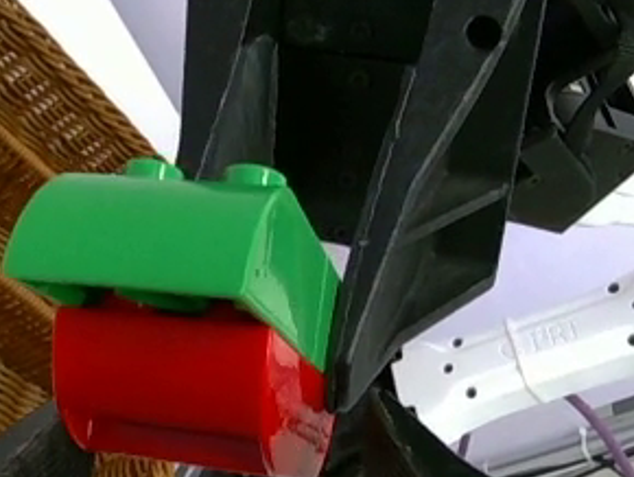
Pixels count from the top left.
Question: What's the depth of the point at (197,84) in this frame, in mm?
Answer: 182 millimetres

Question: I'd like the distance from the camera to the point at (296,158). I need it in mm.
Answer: 223 millimetres

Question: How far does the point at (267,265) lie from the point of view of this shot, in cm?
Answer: 10.8 centimetres

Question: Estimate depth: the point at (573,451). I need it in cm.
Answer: 88.0 centimetres

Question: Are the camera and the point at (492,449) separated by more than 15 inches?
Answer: yes

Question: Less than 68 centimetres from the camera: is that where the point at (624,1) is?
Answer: yes

